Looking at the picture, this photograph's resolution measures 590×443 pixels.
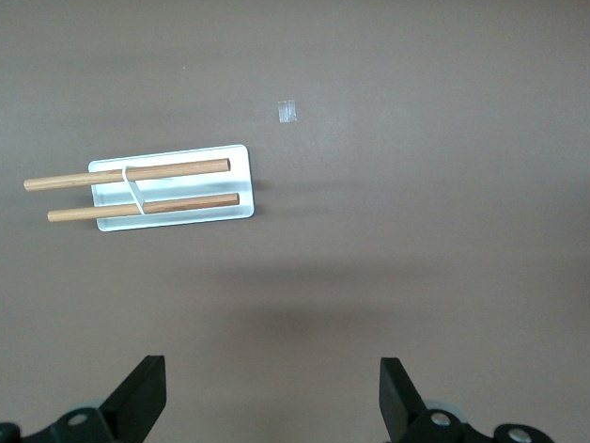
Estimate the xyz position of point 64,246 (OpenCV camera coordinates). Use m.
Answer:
(-0.358, 0.039, 0.563)

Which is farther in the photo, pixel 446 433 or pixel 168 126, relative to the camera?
pixel 168 126

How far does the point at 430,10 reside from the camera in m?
0.503

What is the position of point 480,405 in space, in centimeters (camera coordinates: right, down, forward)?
(28.4, 28.2, 54.7)

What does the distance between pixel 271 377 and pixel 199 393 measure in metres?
0.119

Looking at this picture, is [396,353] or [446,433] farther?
[396,353]

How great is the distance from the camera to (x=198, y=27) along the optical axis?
52.3 cm

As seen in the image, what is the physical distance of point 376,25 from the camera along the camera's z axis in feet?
1.670

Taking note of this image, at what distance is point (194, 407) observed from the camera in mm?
574

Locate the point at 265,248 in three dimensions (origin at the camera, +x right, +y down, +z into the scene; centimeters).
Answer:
(-4.4, 4.1, 54.5)

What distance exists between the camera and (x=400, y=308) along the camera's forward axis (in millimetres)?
541

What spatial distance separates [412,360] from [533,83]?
43.4 cm

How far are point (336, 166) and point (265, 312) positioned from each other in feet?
0.798

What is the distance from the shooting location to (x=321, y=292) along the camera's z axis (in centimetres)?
54.6

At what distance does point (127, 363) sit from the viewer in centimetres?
57.3

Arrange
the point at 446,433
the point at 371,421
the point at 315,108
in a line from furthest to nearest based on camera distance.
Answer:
the point at 371,421, the point at 315,108, the point at 446,433

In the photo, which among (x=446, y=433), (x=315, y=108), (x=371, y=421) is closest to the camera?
(x=446, y=433)

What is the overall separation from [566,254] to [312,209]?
0.375 metres

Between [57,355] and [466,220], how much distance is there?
0.668 meters

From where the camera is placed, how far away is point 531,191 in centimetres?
51.6

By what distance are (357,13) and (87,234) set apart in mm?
514

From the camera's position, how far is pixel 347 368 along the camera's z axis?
0.554m

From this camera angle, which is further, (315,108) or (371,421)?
(371,421)
